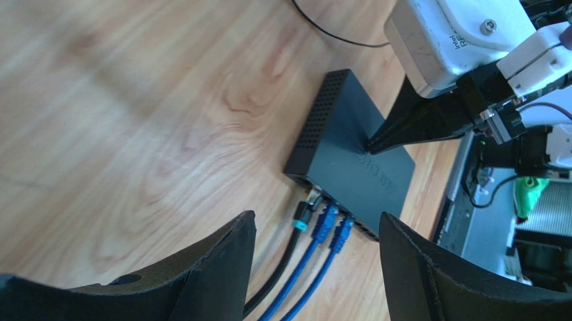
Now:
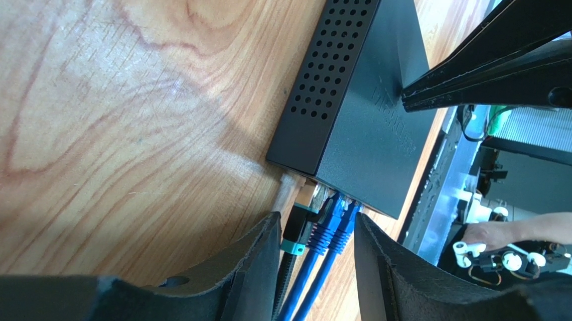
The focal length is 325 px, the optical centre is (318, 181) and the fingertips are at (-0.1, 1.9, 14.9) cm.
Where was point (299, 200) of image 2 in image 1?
[303, 198]
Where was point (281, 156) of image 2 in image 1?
[290, 168]
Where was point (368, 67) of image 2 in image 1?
[338, 125]
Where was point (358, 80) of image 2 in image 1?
[332, 133]
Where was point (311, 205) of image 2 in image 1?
[308, 200]
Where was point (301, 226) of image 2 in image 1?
[302, 211]
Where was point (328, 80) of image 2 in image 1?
[314, 130]
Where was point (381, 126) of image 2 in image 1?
[357, 163]
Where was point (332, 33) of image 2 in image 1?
[317, 110]
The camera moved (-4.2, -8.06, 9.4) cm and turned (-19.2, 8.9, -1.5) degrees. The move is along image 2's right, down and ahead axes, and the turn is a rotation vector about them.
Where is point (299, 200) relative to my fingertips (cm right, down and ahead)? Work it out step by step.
In image 1: (303, 198)
Lens distortion: small
With the camera's turn undone = (303, 198) rotated by (19.2, -8.9, 1.5) degrees = (250, 84)
Parallax in y = 84 - 200 = -116 px
Pixels from centre = 84 - 181 = -97 px
Depth = (focal length * move down - pixels from centre * move ahead) / parallax = (325 * (-8.06) - (-97) * 9.4) / (-116) = (-2619.5 - (-911.8)) / (-116) = -1707.7 / (-116) = 14.7 cm
Right of the camera = (x - centre x) * depth / focal length = (299 - 318) * 14.7 / 325 = -0.9 cm
Down from the camera = (y - centre y) * depth / focal length = (200 - 181) * 14.7 / 325 = 0.9 cm
Offset = (right, down, depth) - fingertips = (-0.9, 0.9, 14.7) - (-0.1, 1.9, 14.9) = (-0.8, -1.0, -0.2) cm
Between the fingers? maybe
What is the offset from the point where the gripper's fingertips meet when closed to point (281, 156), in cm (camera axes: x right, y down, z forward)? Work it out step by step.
In image 1: (290, 168)
Lens distortion: small
With the camera's turn undone = (290, 168) rotated by (19.2, -8.9, 1.5) degrees = (235, 49)
Parallax in y = 49 - 156 = -107 px
Pixels from centre = 49 - 181 = -132 px
Depth = (focal length * move down - pixels from centre * move ahead) / parallax = (325 * (-8.06) - (-132) * 9.4) / (-107) = (-2619.5 - (-1240.8)) / (-107) = -1378.7 / (-107) = 12.9 cm
Right of the camera = (x - centre x) * depth / focal length = (281 - 318) * 12.9 / 325 = -1.5 cm
Down from the camera = (y - centre y) * depth / focal length = (156 - 181) * 12.9 / 325 = -1.0 cm
Offset = (right, down, depth) - fingertips = (-1.5, -1.0, 12.9) - (-0.1, 1.9, 14.9) = (-1.4, -2.9, -2.0) cm
Between the fingers? no
